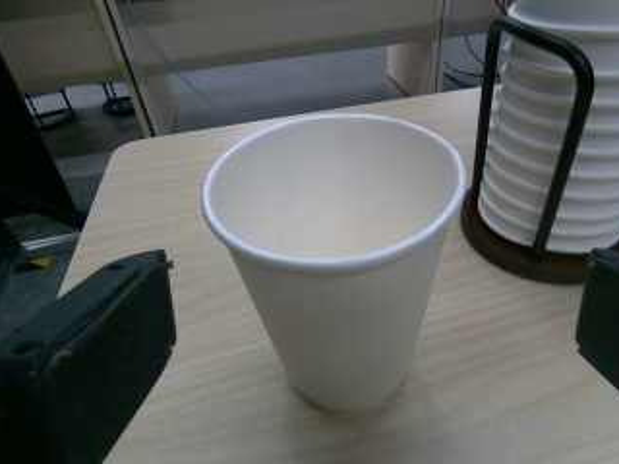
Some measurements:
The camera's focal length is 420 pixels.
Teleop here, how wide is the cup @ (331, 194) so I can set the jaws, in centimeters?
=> around 7.3 centimeters
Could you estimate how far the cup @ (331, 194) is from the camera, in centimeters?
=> around 18.5 centimeters
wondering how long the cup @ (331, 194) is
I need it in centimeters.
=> around 10.3 centimeters
